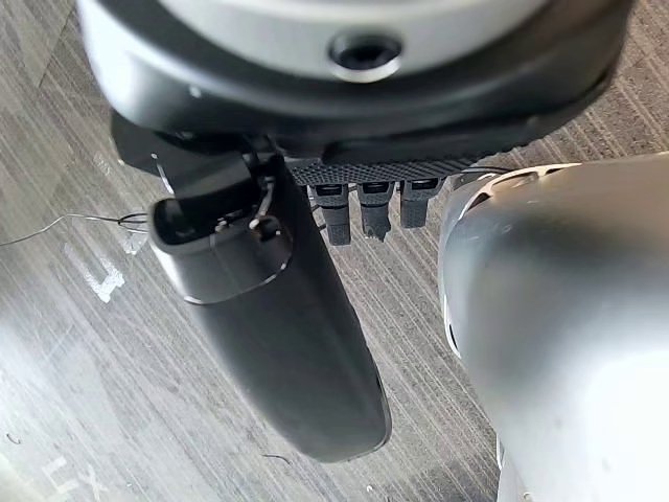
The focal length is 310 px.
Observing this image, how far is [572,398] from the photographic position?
0.072 m

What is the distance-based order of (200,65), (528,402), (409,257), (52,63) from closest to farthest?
(200,65) < (528,402) < (409,257) < (52,63)

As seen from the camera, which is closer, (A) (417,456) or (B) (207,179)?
(B) (207,179)

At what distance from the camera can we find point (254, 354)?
7.6 cm

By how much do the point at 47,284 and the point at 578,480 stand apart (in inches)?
59.47

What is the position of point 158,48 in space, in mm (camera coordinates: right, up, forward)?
(-24, 30, 44)

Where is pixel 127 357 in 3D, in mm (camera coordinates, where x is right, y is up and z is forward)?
(-675, -310, 1056)

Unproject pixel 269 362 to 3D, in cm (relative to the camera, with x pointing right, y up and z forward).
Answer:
(-1.5, -2.4, 7.7)

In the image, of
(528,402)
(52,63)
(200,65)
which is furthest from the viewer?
(52,63)

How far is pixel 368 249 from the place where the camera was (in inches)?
25.62

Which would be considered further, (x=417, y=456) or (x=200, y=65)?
(x=417, y=456)

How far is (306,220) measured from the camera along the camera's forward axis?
0.072 m

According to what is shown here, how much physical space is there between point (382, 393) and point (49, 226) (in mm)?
1328

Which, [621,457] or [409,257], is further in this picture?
[409,257]

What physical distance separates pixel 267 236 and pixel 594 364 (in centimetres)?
7.3

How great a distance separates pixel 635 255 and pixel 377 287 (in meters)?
0.600

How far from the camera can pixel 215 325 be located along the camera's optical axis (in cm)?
7.2

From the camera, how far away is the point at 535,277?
90mm

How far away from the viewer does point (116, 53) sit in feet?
0.154

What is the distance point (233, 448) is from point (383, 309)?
0.669 meters

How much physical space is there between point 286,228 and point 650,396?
0.074m

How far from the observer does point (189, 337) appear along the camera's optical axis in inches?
35.32

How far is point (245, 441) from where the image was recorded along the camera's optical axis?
92.6 cm
